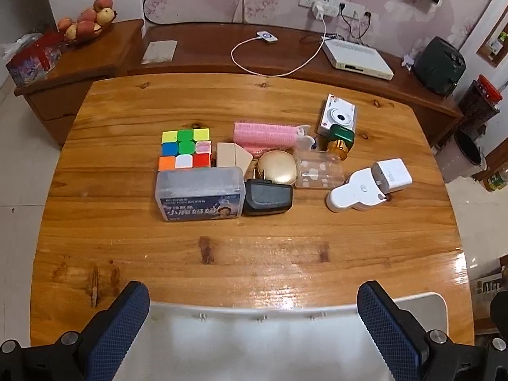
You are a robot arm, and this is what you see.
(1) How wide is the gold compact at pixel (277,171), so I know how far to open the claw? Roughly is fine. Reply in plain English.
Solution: Close to 49 mm.
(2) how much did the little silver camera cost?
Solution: can't tell from the photo
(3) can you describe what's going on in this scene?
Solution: a wooden table has a cluster of small items near its middle, including a puzzle cube, a clear plastic box, a pink roll and a round gold case. behind it is a brown wooden surface with a white box-shaped device, some cables and a pile of fruit. the two gripper fingers show at the bottom, with something white between them.
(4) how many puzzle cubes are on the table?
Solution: there's one puzzle cube on the table.
